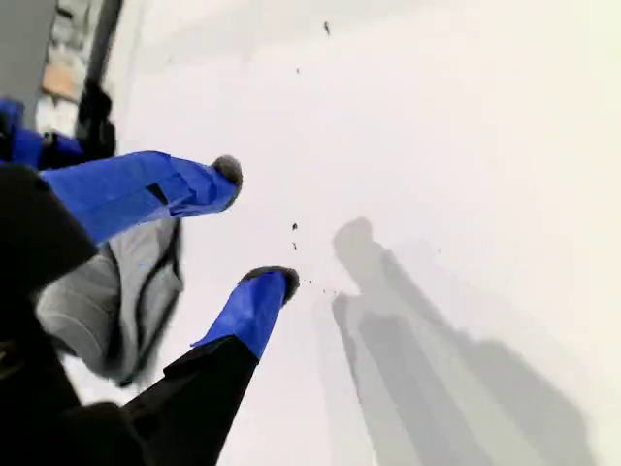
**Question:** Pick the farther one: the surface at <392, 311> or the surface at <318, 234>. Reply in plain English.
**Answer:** Out of the surface at <392, 311> and the surface at <318, 234>, the one further from the camera is the surface at <318, 234>.

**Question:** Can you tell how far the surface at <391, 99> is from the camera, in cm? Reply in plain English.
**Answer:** From where the picture was taken, the surface at <391, 99> is about 15.2 centimeters away.

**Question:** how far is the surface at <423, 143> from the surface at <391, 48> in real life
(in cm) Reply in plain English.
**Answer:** The real-world distance between the surface at <391, 48> and the surface at <423, 143> is approximately 4.2 centimeters.

